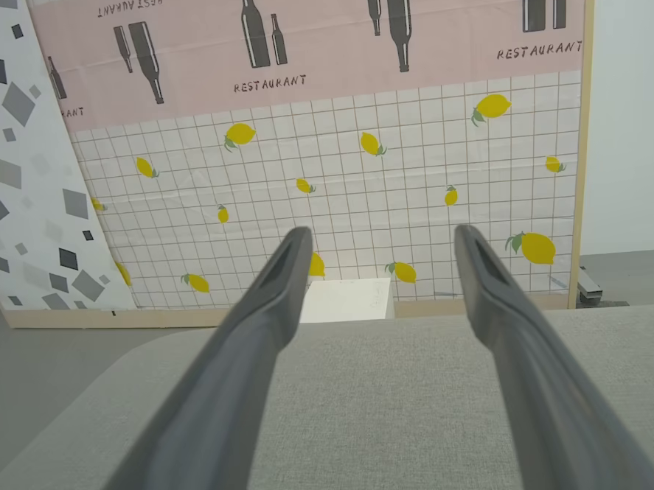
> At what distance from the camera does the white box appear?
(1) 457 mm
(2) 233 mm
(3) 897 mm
3
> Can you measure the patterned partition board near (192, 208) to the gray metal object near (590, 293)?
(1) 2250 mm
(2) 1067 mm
2
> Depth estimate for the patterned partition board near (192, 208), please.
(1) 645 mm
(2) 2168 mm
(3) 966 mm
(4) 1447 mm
3
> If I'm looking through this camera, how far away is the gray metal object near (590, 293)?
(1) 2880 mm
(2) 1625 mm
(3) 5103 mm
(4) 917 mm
4
